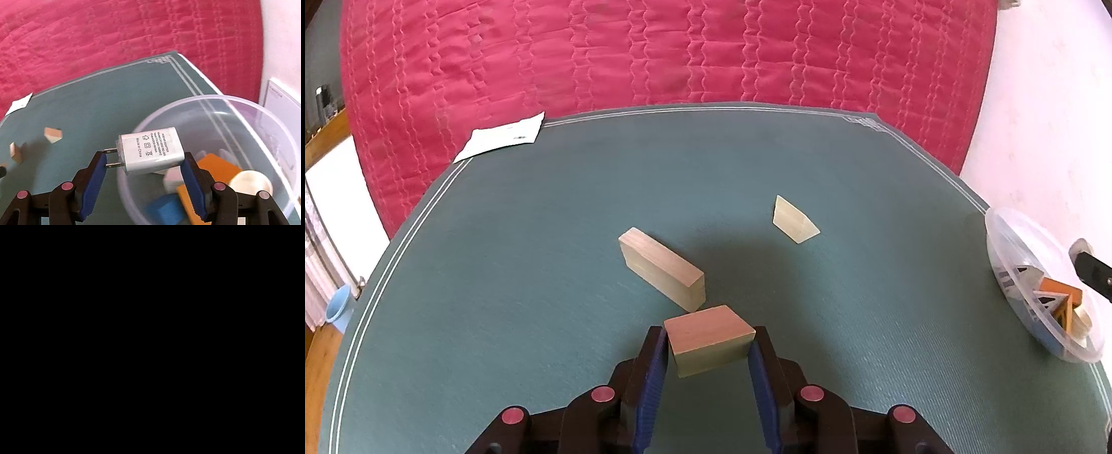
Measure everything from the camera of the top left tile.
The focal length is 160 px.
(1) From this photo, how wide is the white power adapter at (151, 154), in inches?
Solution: about 1.2 inches
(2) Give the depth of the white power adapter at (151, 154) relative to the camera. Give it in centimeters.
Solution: about 10.9 centimeters
